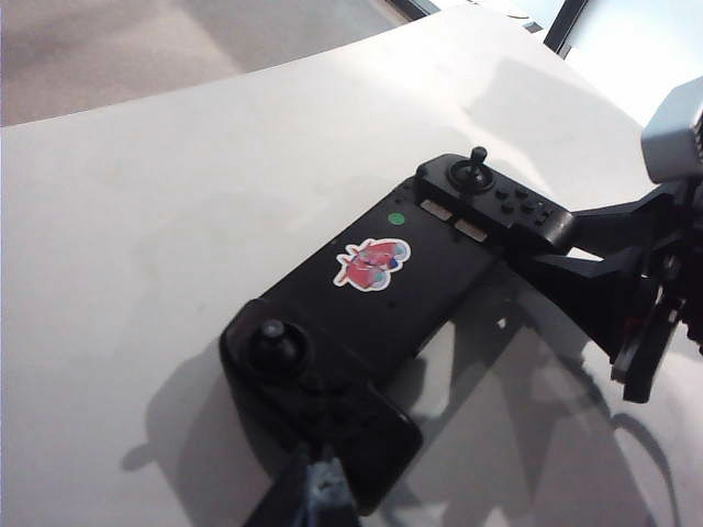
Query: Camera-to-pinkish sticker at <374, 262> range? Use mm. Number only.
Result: 283
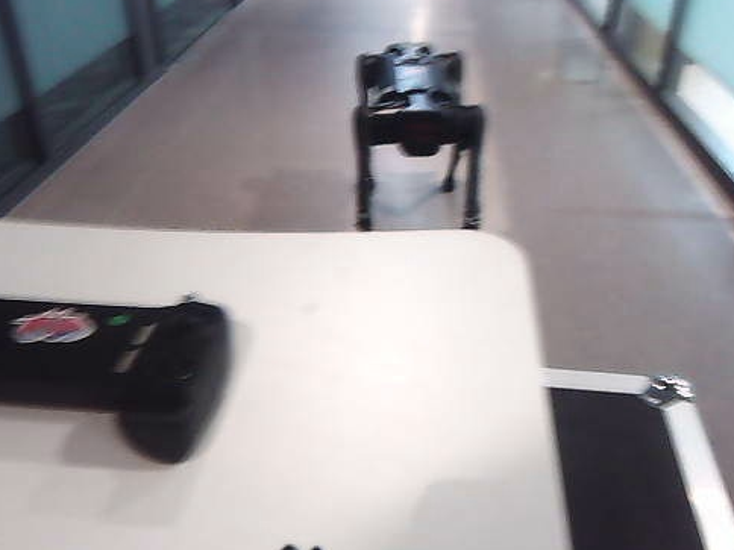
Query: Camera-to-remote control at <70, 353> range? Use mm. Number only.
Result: 405
